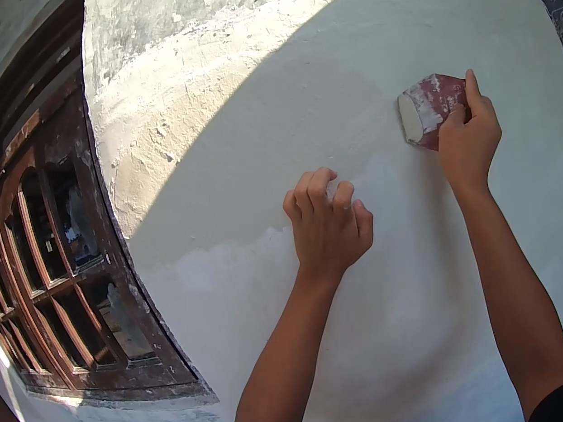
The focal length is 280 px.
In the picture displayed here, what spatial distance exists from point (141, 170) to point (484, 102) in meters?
0.454

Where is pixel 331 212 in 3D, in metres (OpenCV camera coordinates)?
(0.056, 0.002, 0.307)

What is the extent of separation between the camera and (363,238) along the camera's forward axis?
1.069 ft

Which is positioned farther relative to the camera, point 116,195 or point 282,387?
point 116,195

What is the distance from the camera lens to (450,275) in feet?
1.178

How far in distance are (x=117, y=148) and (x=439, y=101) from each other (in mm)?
455

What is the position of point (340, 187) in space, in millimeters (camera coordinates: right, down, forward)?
(63, -25, 291)

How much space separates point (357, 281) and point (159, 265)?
296mm

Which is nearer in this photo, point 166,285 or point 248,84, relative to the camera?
point 248,84

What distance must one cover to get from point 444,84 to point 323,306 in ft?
1.019

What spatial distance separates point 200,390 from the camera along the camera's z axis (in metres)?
0.466

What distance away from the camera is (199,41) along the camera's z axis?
33.7 centimetres

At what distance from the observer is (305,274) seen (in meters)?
0.330

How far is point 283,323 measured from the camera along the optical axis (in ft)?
0.970

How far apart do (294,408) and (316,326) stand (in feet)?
0.328

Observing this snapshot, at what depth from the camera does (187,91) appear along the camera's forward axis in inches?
13.75

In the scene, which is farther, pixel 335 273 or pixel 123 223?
pixel 123 223

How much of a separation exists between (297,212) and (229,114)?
0.524 feet

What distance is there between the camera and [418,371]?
15.17 inches

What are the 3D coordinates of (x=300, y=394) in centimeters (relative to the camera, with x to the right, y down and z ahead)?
(1.1, 19.8, 25.3)

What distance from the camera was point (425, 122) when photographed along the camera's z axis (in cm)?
30.5
